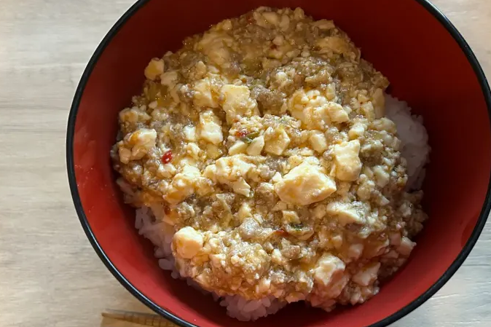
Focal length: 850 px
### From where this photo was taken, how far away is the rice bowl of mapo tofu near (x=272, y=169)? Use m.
0.361 m

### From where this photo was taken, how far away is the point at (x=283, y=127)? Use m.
0.363 m

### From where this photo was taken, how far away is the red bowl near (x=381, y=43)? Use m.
0.395 m

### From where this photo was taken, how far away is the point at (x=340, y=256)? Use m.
0.356 m

